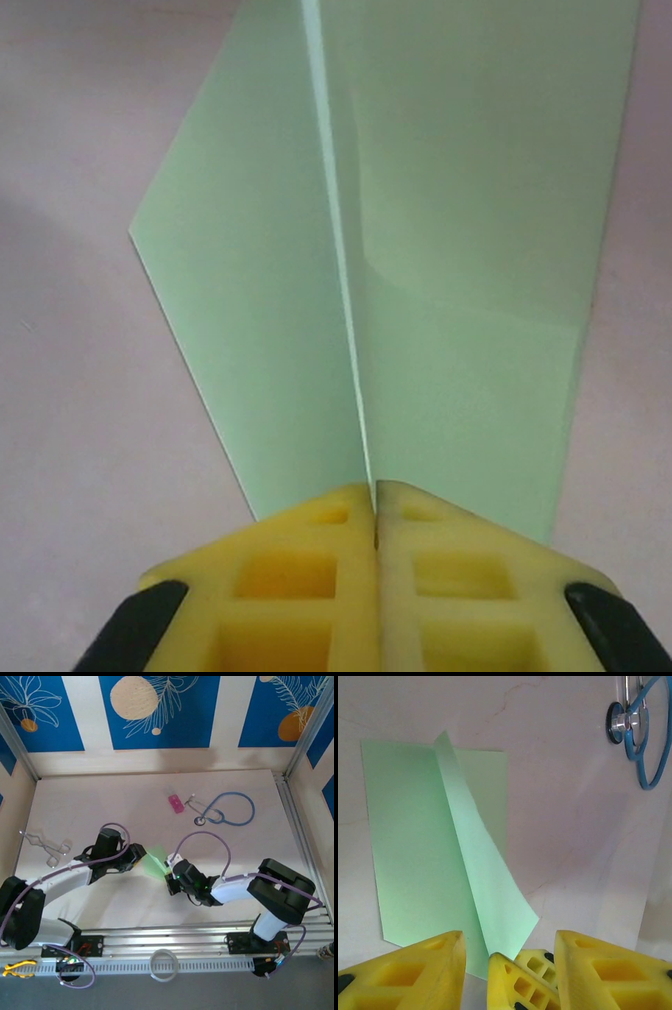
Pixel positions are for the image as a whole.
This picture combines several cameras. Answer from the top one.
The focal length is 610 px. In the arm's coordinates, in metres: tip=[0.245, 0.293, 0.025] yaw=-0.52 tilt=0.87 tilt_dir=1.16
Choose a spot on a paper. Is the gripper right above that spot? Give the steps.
Paper: pixel (402, 236)
Spot straight below the gripper: (387, 521)
Gap right in the picture: about 0.004 m
Gap up in the picture: about 0.055 m
Picture right, in the arm's axes = (cos(yaw), sin(yaw)) = (cos(-0.52), sin(-0.52)) = (0.868, -0.497)
Picture up, in the arm's axes = (-sin(yaw), cos(yaw)) = (0.497, 0.868)
Move = gap right * picture right + gap up * picture up = 0.004 * (0.868, -0.497) + 0.055 * (0.497, 0.868) = (0.031, 0.046) m
Target = tip + move = (0.245, 0.293) + (0.031, 0.046) = (0.276, 0.339) m
Length of the move = sqrt(0.031^2 + 0.046^2) = 0.055 m
Lined up (within 0.02 m)? 0.055 >= 0.02, so no
